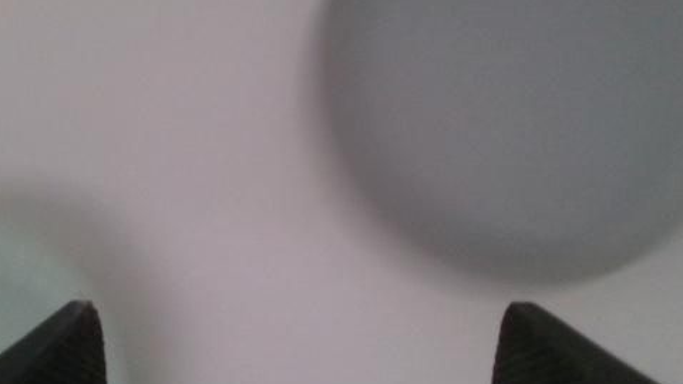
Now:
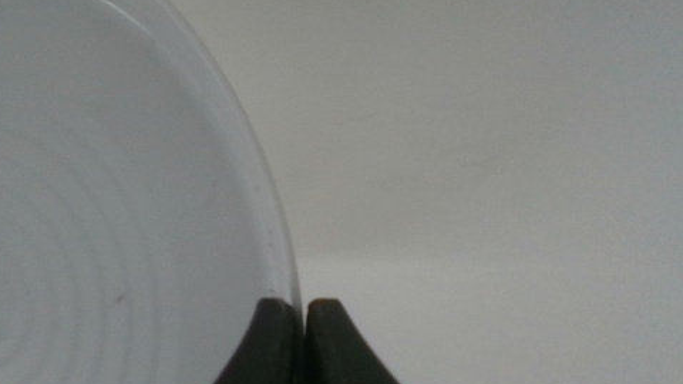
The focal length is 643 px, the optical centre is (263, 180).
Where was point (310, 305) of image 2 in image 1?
on the gripper
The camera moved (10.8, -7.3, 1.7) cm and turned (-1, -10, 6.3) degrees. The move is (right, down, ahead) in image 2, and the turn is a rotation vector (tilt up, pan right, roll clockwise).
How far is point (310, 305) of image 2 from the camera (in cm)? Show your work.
Match in image 1: it moves with the camera, so can't triangulate
Depth: about 11.8 cm
